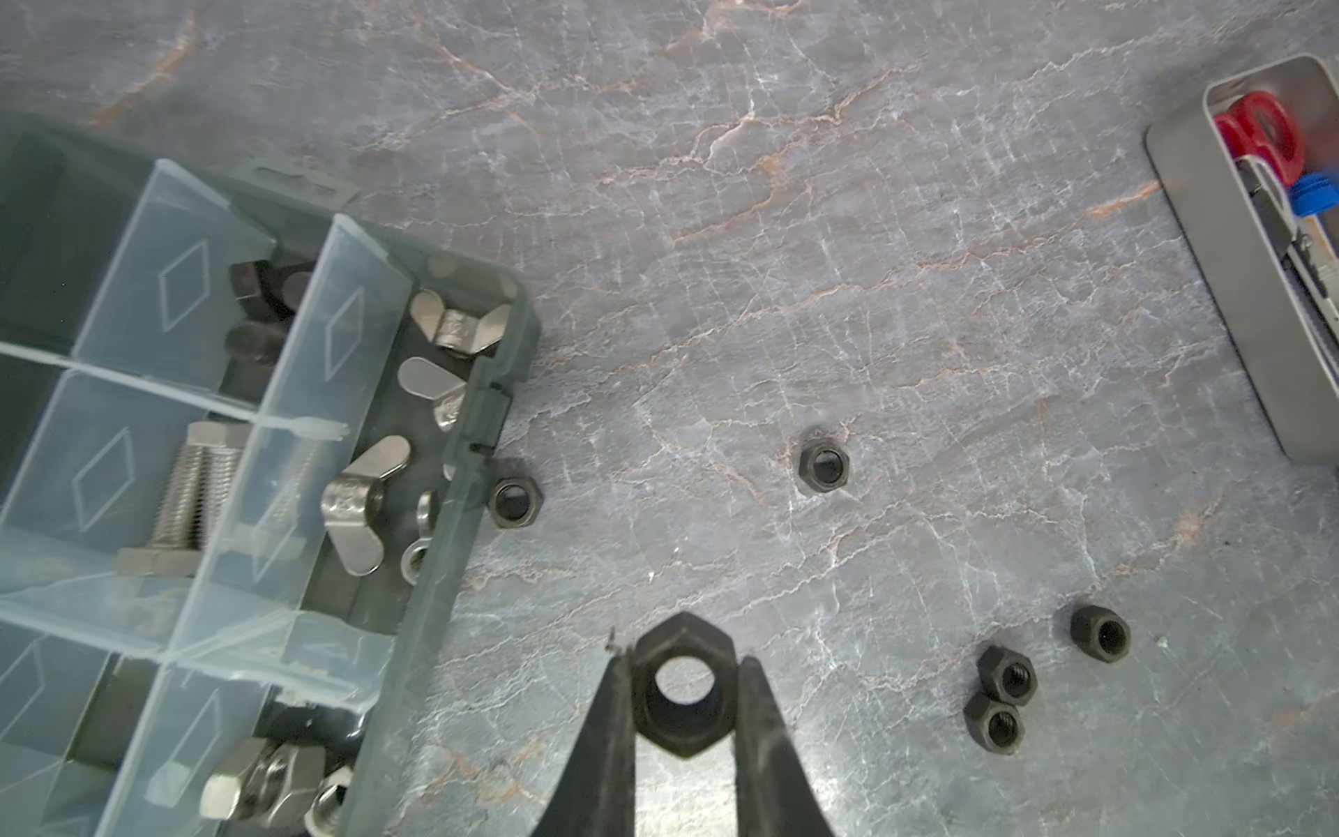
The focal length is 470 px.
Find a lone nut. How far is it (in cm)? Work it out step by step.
Position in the image: (823, 468)
Opposite edges: (798, 465), (849, 465)
Apparent span = 849 - 798 = 51 px
Actual span ≈ 2.5 cm
Distance = focal length × actual span / apparent span = 470 × 2.5 / 51 = 23.0 cm
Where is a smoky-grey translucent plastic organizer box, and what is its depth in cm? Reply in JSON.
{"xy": [436, 580], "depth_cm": 16.7}
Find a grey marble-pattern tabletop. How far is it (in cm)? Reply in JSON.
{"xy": [870, 253], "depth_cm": 24.8}
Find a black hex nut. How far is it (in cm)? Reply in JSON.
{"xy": [683, 733], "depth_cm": 9.2}
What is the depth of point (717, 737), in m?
0.09
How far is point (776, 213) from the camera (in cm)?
24.6
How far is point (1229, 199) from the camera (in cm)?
24.5
